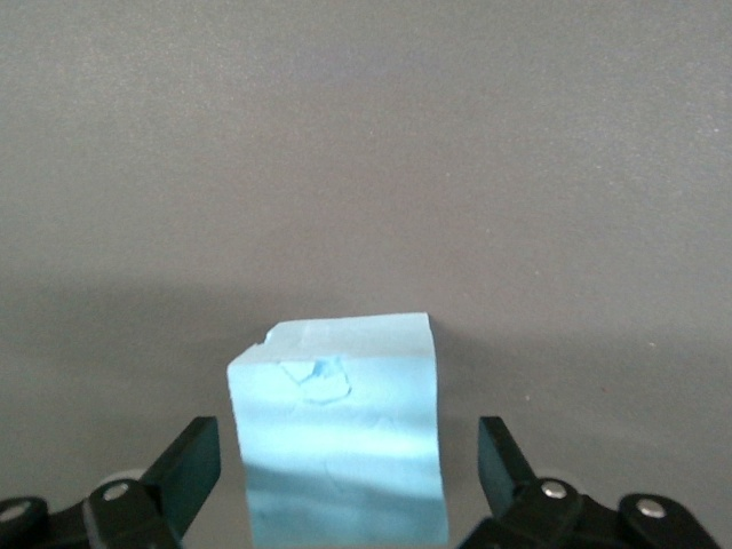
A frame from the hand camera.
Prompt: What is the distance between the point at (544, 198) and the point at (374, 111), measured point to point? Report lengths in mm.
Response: 75

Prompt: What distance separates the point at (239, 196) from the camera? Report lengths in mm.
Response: 180

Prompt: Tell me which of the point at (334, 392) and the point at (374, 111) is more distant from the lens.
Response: point at (374, 111)

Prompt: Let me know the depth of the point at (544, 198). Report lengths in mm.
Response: 174

